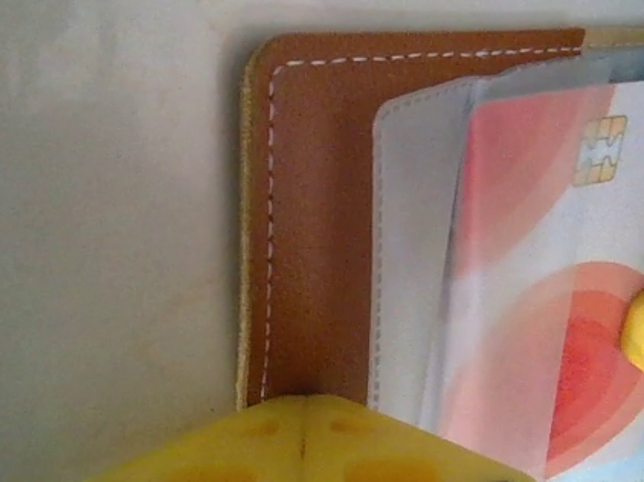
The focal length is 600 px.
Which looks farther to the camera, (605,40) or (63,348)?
(605,40)

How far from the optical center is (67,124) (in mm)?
58

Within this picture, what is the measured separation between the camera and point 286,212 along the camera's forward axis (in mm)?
74

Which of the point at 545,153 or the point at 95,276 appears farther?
the point at 545,153

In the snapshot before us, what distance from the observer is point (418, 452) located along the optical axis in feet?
0.241

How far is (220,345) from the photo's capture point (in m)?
0.081

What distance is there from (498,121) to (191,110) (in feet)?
0.143

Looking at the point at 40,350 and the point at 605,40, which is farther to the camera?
the point at 605,40

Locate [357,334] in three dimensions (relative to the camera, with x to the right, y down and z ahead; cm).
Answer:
(0.5, 1.3, 8.8)

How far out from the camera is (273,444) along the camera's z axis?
75 millimetres

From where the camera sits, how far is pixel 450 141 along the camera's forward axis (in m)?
0.082

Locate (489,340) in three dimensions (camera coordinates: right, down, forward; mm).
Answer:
(27, 16, 101)

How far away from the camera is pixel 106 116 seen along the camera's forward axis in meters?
0.060

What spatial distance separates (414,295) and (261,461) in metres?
0.033

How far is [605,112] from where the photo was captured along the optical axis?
0.297ft

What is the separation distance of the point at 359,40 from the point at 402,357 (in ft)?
0.160

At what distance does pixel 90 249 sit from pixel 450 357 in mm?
60

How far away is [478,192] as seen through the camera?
8.8 centimetres

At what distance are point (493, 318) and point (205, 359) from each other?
0.155ft

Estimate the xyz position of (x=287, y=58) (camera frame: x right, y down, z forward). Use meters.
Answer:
(-0.004, -0.021, 0.067)
